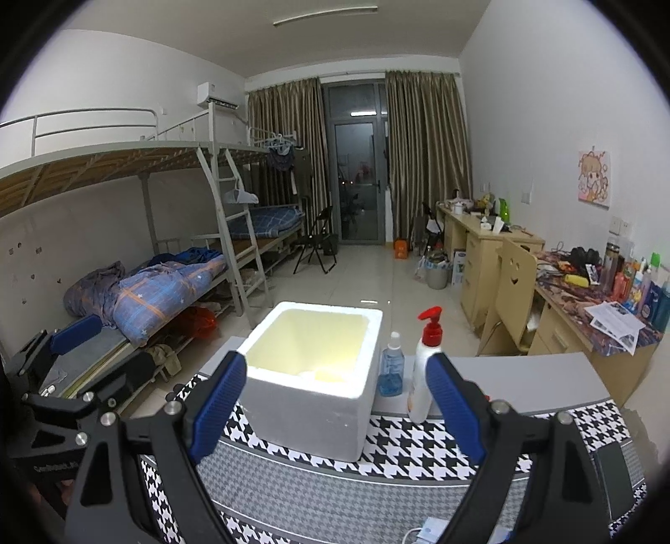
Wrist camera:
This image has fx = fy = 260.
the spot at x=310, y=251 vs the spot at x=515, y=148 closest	spot at x=515, y=148
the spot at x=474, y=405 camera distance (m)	0.07
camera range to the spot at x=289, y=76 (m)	2.95
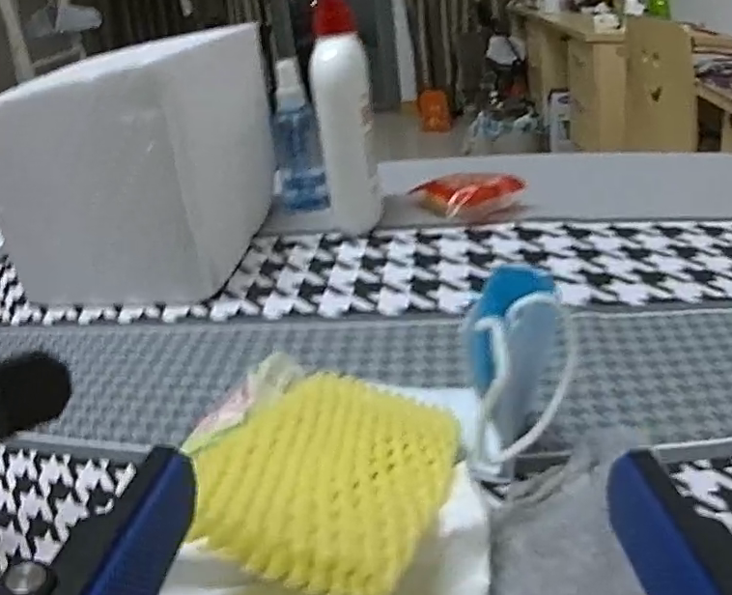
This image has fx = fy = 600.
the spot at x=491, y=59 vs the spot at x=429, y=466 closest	spot at x=429, y=466
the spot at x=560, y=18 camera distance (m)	2.14
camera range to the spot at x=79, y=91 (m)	0.31
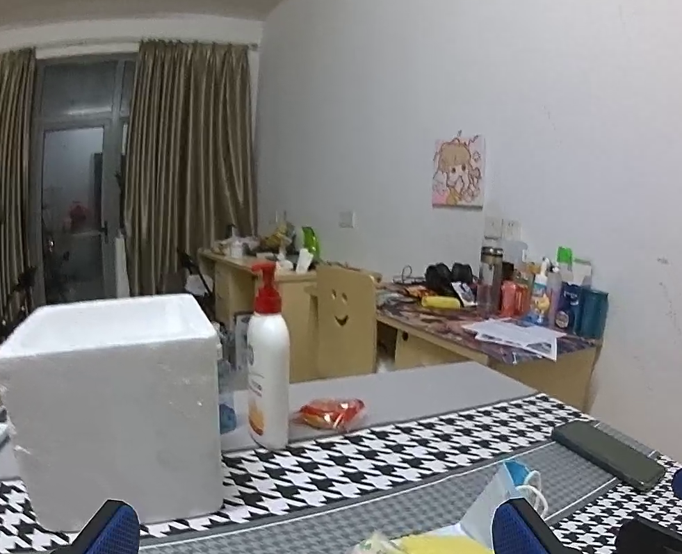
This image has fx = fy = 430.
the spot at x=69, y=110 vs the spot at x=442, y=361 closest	spot at x=442, y=361
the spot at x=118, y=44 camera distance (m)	3.15
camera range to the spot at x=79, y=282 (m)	3.39
